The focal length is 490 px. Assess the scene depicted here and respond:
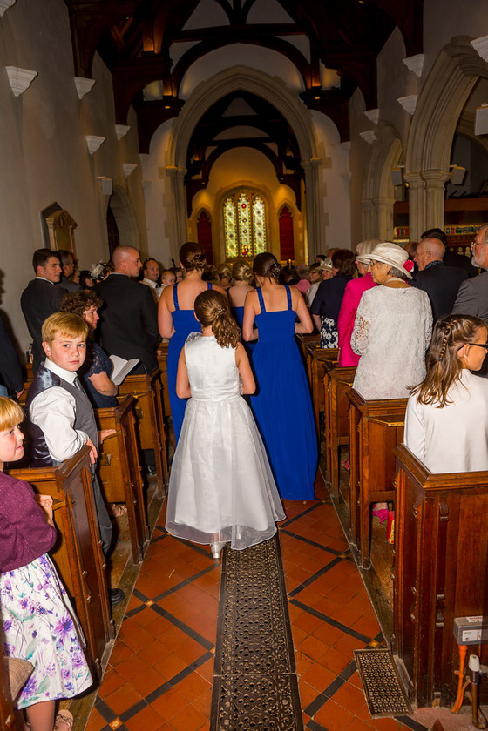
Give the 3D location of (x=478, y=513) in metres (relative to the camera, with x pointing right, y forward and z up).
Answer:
(0.84, 1.77, -0.53)

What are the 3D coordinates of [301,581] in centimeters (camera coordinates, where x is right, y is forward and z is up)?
(33, 282, -124)

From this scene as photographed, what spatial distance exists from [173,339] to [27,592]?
7.77 feet

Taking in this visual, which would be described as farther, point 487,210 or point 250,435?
point 487,210

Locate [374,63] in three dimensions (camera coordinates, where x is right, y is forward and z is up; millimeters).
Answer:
(2307, 8750, 5364)

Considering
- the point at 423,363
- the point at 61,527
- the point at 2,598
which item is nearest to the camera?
the point at 2,598

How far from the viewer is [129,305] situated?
381cm

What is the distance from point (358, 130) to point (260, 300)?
8548 mm

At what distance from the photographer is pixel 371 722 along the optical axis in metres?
1.94

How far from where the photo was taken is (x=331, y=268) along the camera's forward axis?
5137mm

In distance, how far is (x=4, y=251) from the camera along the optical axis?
15.2 feet

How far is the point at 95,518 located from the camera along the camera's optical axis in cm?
237

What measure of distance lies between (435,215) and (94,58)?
6.17m

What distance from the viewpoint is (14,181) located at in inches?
195

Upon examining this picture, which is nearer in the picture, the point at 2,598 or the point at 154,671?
the point at 2,598

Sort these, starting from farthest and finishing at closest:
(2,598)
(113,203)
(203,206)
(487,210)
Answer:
(203,206) → (487,210) → (113,203) → (2,598)

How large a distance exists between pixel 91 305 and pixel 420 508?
207 centimetres

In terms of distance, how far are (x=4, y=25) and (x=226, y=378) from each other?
458cm

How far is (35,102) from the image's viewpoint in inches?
221

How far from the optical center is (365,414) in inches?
104

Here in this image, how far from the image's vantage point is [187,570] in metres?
3.00

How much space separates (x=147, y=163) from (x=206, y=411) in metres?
10.5
